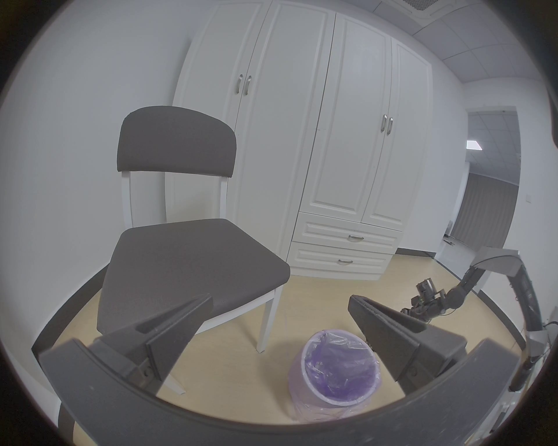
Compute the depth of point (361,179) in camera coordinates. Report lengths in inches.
Roughly 30.0 inches.
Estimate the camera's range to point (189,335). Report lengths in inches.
Roughly 2.5 inches.
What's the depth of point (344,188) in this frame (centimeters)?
Roughly 78.1 centimeters.
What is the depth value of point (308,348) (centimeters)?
Roughly 33.0 centimeters.
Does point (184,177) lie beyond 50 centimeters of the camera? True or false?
True.
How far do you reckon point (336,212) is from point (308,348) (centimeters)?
Roughly 68.3 centimeters.
